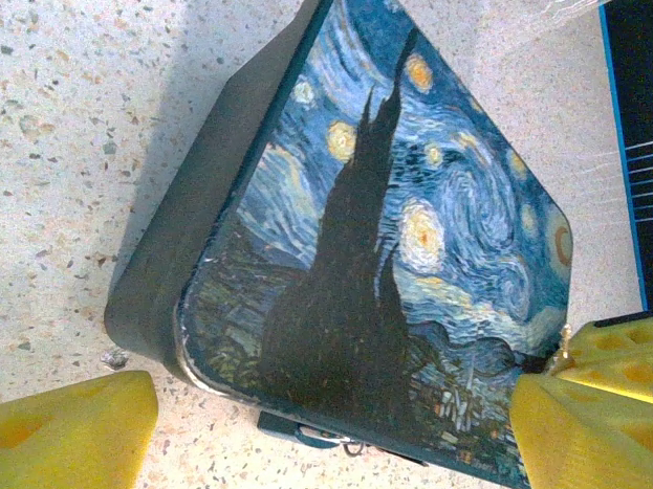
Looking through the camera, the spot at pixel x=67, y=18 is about 13.7cm away.
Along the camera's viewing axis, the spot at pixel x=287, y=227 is 9.4cm out.
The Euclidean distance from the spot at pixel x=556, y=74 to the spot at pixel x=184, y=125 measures 43.4cm.
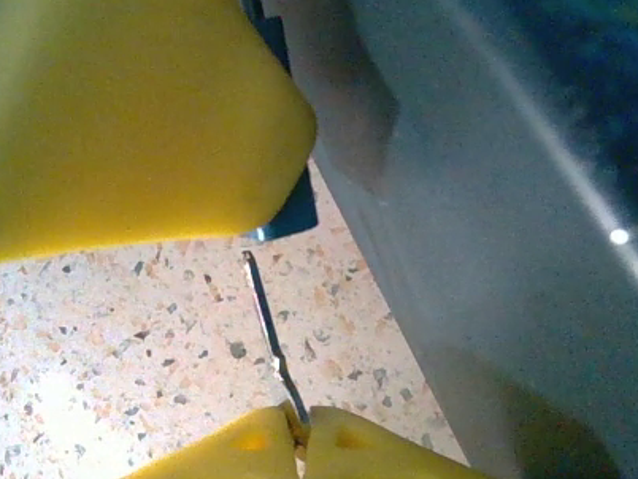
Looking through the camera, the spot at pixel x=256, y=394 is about 12.9cm away.
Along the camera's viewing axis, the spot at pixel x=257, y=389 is 12.9cm out.
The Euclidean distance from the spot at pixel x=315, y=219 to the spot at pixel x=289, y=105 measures 1.7cm.
